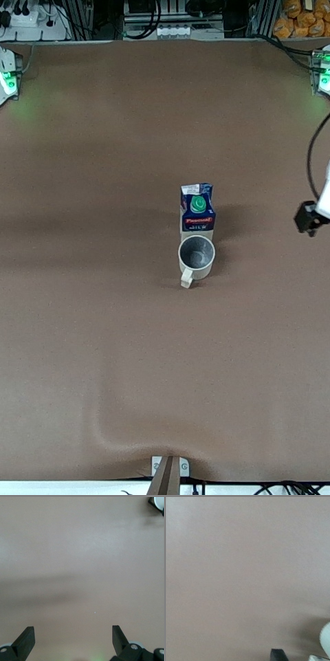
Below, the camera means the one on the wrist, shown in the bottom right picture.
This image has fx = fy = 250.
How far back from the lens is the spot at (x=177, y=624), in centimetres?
That's 50 cm.

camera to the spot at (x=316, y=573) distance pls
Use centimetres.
Estimated at 49 cm.

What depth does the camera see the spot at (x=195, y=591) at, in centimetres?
About 49 cm from the camera.

